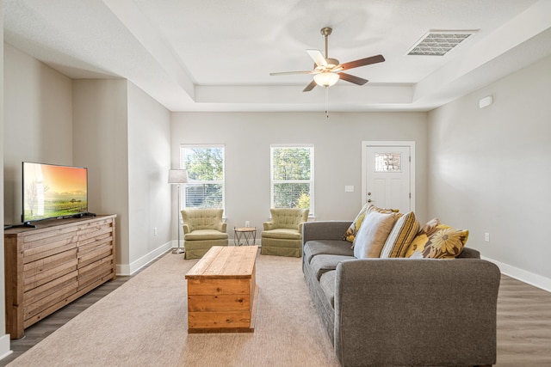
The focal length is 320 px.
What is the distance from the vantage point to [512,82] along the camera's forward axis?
13.5ft

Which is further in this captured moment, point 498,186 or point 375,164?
point 375,164

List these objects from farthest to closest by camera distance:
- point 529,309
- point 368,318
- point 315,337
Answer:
point 529,309 > point 315,337 > point 368,318

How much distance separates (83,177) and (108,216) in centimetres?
55

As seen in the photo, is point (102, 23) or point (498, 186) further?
point (498, 186)

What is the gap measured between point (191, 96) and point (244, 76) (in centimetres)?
96

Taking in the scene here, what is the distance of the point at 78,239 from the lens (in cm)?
333

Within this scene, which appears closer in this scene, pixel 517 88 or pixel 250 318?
pixel 250 318

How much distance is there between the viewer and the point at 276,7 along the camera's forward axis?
3051mm

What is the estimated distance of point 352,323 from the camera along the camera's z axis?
6.26 ft

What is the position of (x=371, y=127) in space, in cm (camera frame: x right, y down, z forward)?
(189, -110, 627)

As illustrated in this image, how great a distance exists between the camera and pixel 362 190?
625 cm

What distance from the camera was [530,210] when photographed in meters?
3.84

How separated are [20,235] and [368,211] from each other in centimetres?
321

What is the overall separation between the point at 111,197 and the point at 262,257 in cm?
242

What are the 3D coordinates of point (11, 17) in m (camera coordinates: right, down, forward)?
(-2.21, -1.39, 2.67)

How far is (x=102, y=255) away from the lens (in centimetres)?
380

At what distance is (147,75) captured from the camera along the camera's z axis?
4.09 meters

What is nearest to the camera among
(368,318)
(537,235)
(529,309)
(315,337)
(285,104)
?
(368,318)

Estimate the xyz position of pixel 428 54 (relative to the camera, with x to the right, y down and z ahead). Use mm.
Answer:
(2020, -1707, 4211)

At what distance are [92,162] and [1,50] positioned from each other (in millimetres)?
2166

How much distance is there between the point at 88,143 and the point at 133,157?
0.58m

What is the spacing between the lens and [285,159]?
6281 millimetres
